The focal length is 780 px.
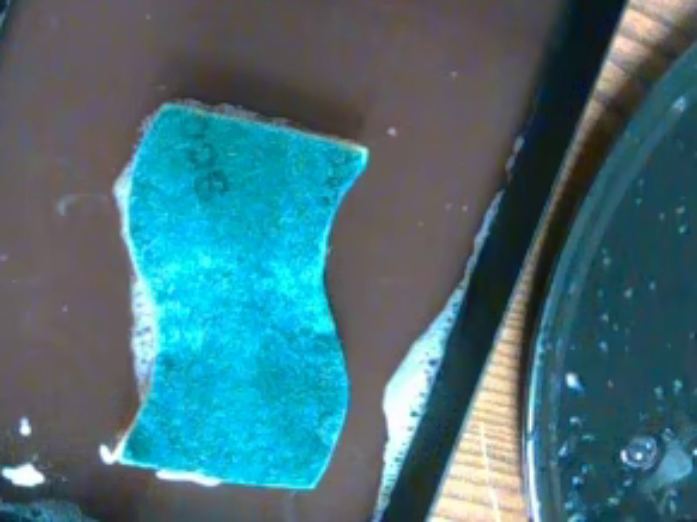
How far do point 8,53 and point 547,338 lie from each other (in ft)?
0.681

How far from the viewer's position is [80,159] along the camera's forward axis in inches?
10.01

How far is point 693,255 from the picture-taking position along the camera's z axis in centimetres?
29.9

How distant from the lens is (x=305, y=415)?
0.892ft

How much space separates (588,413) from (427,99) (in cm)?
13.4

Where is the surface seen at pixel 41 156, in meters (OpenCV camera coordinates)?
(-0.099, -0.034, 0.252)

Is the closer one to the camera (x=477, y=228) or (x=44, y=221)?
(x=44, y=221)

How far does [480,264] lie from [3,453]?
17.7cm

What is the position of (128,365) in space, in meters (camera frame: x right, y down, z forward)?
(-0.075, 0.036, 0.263)

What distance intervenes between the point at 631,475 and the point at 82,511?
207 millimetres

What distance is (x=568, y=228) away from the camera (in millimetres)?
282

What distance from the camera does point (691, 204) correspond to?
0.297 m

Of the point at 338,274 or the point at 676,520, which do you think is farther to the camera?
the point at 676,520

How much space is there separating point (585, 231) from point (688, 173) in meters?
0.048

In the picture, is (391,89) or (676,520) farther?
(676,520)

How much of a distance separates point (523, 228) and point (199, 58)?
123 millimetres

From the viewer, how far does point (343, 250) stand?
0.274 m

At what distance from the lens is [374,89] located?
0.271 meters

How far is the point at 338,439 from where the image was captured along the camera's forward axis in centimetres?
28.1

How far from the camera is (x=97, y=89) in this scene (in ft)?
0.831

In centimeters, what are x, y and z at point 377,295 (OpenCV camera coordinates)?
(1.0, 1.3, 27.9)
